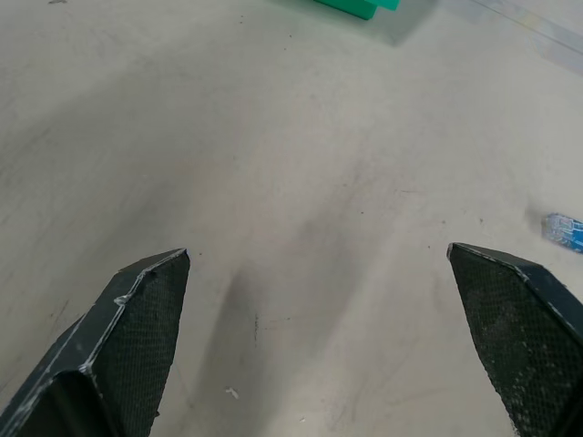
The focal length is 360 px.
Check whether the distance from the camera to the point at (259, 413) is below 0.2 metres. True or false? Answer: true
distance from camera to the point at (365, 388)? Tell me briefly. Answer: About 0.121 metres from the camera.
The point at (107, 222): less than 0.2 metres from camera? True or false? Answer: true
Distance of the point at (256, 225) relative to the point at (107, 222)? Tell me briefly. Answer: ~0.055 metres
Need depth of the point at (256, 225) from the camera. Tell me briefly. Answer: 0.144 metres or so.
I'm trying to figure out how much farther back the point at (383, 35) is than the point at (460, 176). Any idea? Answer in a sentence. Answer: Depth difference is 0.047 metres.
